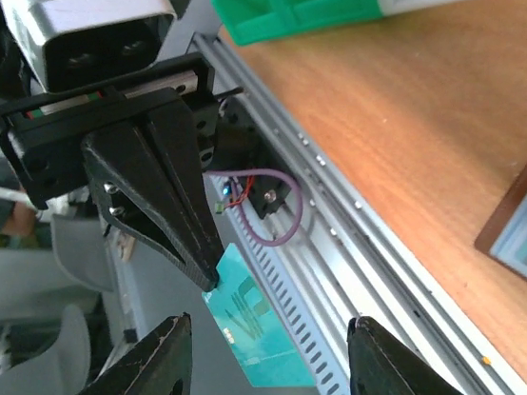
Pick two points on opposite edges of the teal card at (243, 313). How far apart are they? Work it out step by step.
Real size: about 5.1 cm
Opposite edges: (218, 269), (285, 386)
Size in pixels = sqrt((285 - 218)^2 + (386 - 269)^2) = 135 px
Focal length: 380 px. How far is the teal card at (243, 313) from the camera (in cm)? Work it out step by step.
Distance from the camera = focal length * real size / size in pixels = 380 * 5.1 / 135 = 14.4 cm
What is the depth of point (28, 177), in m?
0.157
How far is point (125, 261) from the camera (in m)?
0.816
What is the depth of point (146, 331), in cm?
71.6
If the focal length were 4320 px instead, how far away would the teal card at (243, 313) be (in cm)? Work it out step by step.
Distance from the camera = focal length * real size / size in pixels = 4320 * 5.1 / 135 = 163.2 cm
